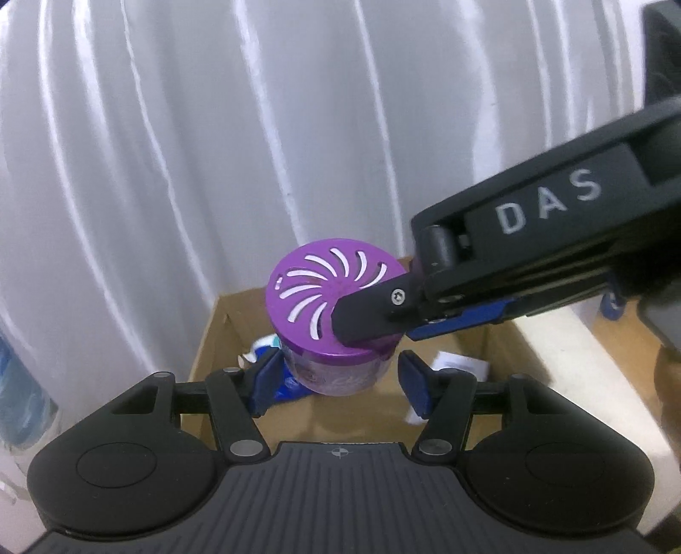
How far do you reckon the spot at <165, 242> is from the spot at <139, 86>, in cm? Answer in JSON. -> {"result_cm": 26.5}
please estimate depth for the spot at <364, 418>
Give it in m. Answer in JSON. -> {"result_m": 0.309}
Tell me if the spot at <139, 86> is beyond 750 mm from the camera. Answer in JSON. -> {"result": false}
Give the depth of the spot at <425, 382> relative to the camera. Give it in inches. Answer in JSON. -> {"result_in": 4.0}
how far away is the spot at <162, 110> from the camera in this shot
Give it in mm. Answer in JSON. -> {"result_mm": 374}
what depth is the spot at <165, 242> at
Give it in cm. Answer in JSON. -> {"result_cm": 47.7}
